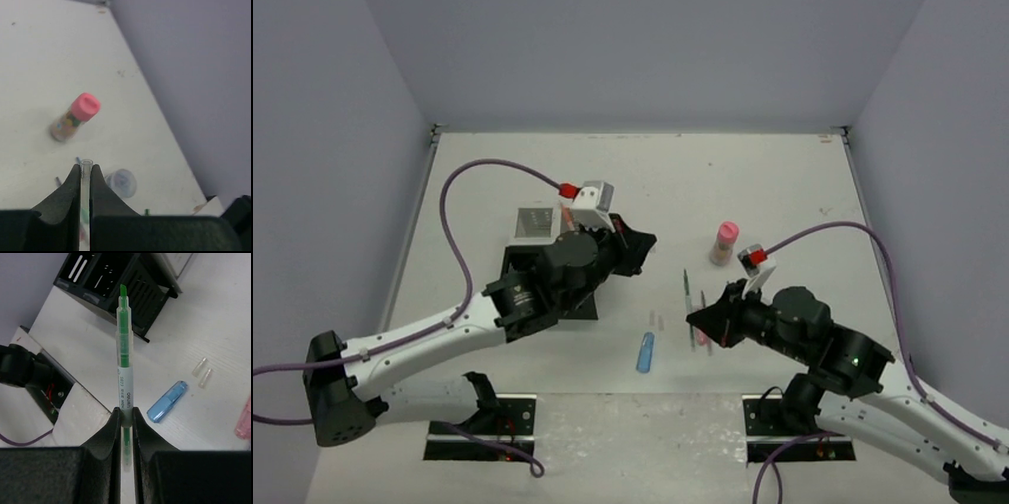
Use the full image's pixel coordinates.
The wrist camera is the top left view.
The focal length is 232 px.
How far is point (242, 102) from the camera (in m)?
0.584
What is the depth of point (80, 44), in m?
0.627
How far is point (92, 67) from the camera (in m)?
0.619
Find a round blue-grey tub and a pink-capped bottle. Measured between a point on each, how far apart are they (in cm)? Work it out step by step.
Round blue-grey tub: at (121, 181), depth ≈ 46.5 cm
Pink-capped bottle: at (76, 117), depth ≈ 40.0 cm
Difference across the image ≈ 14.8 cm
Depth difference = 46.5 − 40.0 = 6.5 cm
Straight-line distance = √(difference across the image² + depth difference²) = √(14.8² + 6.5²) = 16.2 cm
